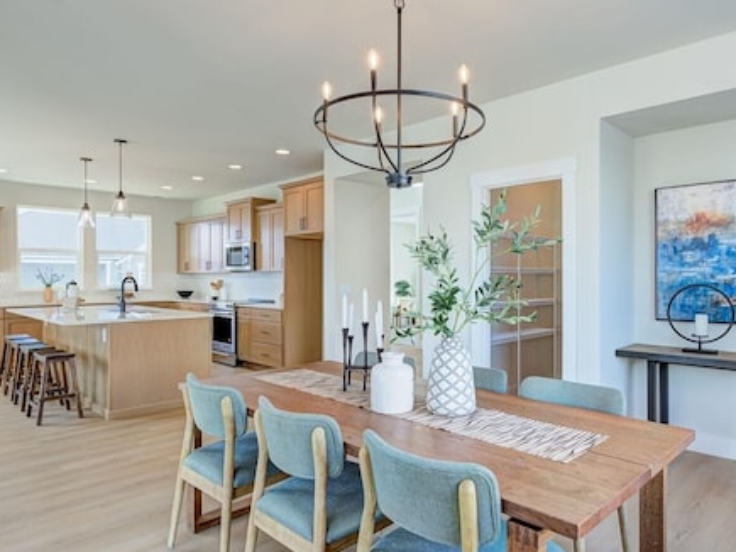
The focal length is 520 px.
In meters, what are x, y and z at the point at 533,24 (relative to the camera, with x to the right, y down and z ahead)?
(0.88, -1.33, 2.75)

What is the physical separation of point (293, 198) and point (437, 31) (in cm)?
373

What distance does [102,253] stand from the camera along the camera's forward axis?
336 inches

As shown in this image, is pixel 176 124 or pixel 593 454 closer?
pixel 593 454

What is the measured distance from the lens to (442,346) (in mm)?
2025

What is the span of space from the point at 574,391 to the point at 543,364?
8.52ft

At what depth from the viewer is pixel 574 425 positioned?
188cm

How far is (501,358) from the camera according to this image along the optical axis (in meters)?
4.39

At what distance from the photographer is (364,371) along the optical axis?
2.53 metres

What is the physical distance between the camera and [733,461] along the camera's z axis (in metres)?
3.39

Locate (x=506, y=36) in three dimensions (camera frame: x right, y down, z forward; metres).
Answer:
(0.77, -1.32, 2.88)

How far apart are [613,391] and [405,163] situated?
3049mm

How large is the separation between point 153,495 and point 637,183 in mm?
3903

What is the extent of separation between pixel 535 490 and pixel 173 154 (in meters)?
5.53

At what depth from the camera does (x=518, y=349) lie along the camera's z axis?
457 centimetres

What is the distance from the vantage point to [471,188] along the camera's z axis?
4.08 metres

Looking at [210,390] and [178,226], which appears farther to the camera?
[178,226]

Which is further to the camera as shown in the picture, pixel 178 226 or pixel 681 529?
pixel 178 226

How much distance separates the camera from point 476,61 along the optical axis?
322cm

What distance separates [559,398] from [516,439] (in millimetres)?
660

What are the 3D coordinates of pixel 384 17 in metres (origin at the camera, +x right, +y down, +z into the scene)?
(0.09, -1.32, 2.71)

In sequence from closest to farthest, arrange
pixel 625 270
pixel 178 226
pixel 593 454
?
pixel 593 454
pixel 625 270
pixel 178 226

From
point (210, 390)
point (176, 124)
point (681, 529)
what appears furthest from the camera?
point (176, 124)
